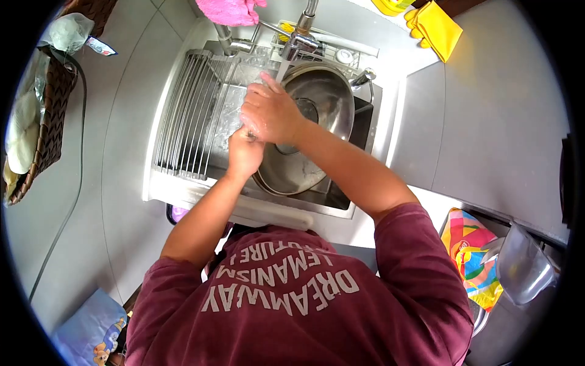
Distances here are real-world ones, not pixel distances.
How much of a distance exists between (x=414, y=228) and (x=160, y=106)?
2.050 feet

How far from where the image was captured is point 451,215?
1.877ft

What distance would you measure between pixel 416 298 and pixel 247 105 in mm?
369

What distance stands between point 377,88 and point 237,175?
1.654 feet

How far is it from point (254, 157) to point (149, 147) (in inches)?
13.48

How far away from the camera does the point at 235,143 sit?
0.33m

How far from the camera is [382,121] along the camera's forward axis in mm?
516

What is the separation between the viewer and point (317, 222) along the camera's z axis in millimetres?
553

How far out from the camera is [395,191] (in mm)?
255

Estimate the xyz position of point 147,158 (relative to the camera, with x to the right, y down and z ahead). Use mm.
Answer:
(-401, -65, 419)

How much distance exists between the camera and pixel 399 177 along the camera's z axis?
259 mm

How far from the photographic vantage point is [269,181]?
0.45 meters

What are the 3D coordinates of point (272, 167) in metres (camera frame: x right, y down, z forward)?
(-0.040, -0.033, 0.440)

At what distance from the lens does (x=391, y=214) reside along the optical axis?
242 mm

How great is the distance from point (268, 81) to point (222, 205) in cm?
23.4

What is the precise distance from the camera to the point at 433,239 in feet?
0.61

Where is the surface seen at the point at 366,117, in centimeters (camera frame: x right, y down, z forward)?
(24.9, -20.6, 54.5)

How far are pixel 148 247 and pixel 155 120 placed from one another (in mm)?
400
